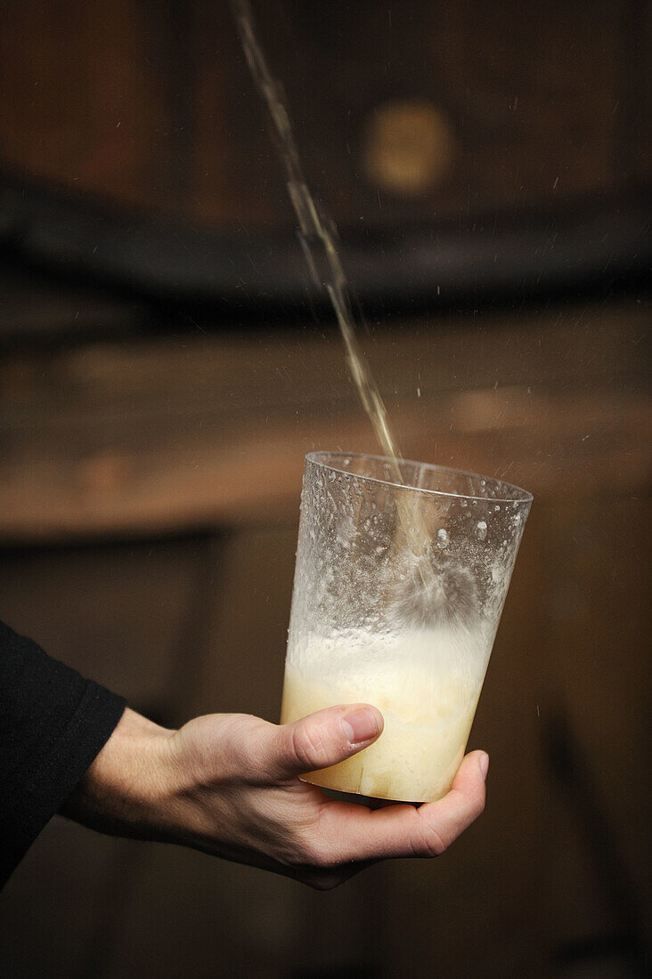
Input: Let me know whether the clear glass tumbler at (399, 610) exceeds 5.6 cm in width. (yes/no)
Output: Yes.
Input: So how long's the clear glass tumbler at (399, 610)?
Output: 12.3 cm.
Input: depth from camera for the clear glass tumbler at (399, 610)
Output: 44.4 cm.
